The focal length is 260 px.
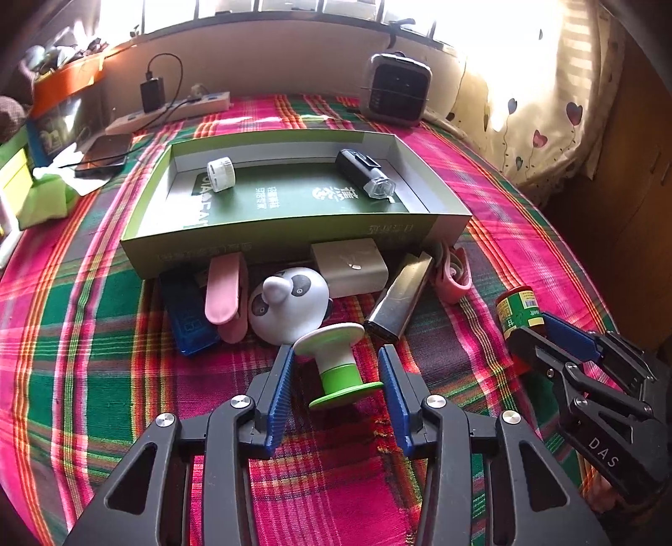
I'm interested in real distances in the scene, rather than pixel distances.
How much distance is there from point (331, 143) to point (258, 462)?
10.71 inches

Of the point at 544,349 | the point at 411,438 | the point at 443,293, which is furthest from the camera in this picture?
the point at 443,293

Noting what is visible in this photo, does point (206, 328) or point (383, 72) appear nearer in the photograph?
point (206, 328)

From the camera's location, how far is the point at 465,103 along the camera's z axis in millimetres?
475

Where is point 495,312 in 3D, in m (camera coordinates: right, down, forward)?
(0.119, 0.020, 0.164)

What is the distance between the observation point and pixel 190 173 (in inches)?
8.30

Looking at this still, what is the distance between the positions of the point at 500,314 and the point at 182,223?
23.8 cm

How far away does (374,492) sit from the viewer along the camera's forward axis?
90 mm

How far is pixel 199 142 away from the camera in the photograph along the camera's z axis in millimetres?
196

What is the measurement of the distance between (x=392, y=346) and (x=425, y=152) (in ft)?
1.072

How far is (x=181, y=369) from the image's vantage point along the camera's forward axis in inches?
4.37

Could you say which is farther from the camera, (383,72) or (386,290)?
(383,72)

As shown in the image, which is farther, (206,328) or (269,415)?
(206,328)

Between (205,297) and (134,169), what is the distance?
0.242 m

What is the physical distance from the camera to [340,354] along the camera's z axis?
0.354 ft

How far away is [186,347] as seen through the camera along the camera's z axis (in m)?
0.108

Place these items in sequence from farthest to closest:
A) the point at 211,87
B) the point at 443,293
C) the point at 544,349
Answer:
the point at 211,87, the point at 443,293, the point at 544,349

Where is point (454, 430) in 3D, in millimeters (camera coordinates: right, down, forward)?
(35, 43, 62)

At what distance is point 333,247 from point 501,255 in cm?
16.7

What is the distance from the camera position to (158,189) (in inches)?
6.44

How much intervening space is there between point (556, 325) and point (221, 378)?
8.20 inches

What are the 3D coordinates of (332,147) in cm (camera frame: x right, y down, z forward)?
(-0.3, -14.5, 24.3)

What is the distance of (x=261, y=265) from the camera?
0.156 meters
